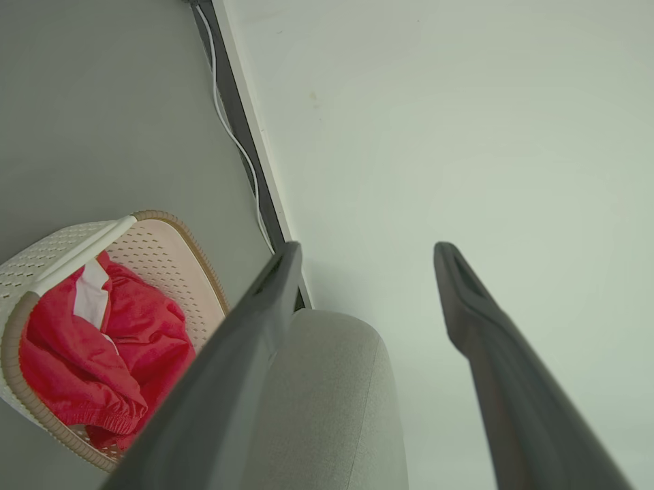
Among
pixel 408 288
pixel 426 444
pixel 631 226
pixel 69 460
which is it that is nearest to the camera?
pixel 69 460

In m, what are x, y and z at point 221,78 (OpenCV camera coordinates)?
(-0.191, -0.304, 0.607)

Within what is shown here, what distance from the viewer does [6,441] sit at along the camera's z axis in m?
0.343

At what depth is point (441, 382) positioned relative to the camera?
0.985 m

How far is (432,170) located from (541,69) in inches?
8.97

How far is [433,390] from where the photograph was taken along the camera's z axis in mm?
1018

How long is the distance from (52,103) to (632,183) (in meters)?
0.819

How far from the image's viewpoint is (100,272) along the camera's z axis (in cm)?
38.3

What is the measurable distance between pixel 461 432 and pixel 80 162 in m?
1.291

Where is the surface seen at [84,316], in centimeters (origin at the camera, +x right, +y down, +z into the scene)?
(-26.5, 7.8, 38.0)

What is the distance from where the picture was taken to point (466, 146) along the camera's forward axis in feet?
1.826

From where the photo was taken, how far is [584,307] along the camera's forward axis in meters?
0.662

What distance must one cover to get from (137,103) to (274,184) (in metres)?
0.306

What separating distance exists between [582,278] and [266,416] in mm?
654

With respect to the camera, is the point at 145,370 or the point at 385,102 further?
the point at 385,102

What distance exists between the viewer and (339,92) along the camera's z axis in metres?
0.572

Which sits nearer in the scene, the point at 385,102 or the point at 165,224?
the point at 165,224

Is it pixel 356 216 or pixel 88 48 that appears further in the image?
pixel 356 216

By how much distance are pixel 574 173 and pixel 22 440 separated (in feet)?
2.686

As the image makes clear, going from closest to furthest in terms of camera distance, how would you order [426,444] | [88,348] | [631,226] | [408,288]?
1. [88,348]
2. [631,226]
3. [408,288]
4. [426,444]

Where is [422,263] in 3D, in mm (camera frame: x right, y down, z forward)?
(217, 42, 745)

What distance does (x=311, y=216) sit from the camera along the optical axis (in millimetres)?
761

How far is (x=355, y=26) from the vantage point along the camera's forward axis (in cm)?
50.0
